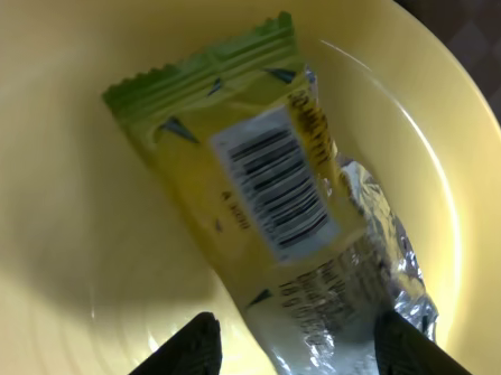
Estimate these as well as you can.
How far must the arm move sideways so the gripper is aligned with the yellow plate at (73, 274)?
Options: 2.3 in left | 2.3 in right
2.3 in left
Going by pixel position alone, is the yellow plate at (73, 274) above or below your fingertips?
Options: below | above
above
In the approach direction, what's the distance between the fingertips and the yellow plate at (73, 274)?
0.3 in
